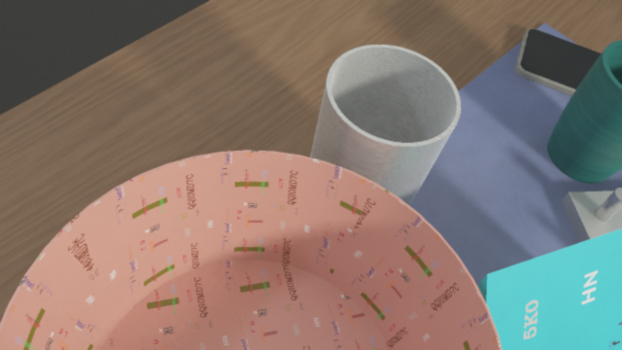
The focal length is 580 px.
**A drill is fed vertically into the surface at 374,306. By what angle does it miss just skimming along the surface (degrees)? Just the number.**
12

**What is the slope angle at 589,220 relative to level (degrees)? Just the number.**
1

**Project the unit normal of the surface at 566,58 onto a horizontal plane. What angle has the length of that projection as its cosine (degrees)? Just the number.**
90

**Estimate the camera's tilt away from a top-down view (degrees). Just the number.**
36

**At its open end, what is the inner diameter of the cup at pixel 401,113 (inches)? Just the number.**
2.9

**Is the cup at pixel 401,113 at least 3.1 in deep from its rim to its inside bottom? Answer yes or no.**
Yes

